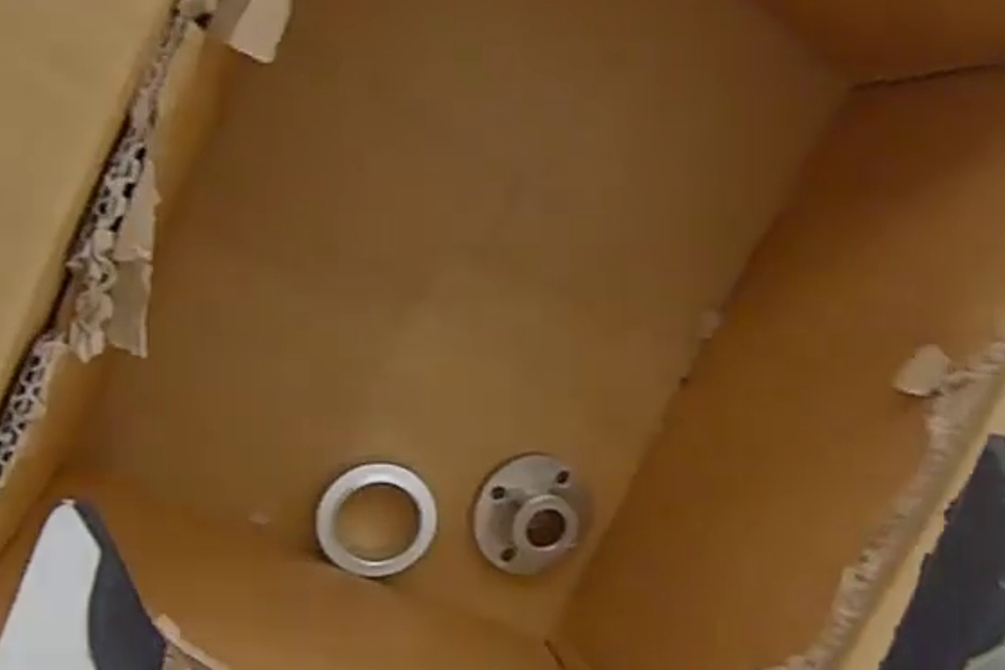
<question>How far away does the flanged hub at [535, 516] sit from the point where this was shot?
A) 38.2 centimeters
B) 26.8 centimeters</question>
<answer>A) 38.2 centimeters</answer>
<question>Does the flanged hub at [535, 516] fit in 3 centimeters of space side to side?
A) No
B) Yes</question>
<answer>A) No</answer>
